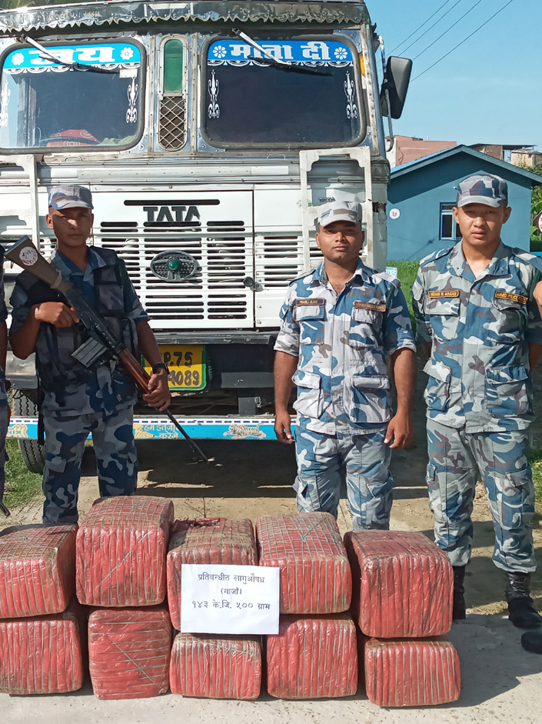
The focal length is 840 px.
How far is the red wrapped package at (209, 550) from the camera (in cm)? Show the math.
Endpoints: (178, 520), (178, 629)
True size ≈ 35.5 cm
Size in pixels = 629 − 520 = 109 px
Depth = focal length × true size / size in pixels = 840 × 35.5 / 109 = 273.6 cm
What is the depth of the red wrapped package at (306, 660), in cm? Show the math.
Endpoints: (265, 655), (357, 655)
True size ≈ 29.7 cm
Size in pixels = 357 − 265 = 92 px
Depth = focal length × true size / size in pixels = 840 × 29.7 / 92 = 271.2 cm
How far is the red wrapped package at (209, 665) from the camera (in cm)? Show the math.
Endpoints: (169, 665), (261, 665)
True size ≈ 30.0 cm
Size in pixels = 261 − 169 = 92 px
Depth = focal length × true size / size in pixels = 840 × 30.0 / 92 = 273.9 cm
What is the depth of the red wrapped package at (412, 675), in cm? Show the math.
Endpoints: (364, 670), (460, 670)
True size ≈ 31.0 cm
Size in pixels = 460 − 364 = 96 px
Depth = focal length × true size / size in pixels = 840 × 31.0 / 96 = 271.2 cm
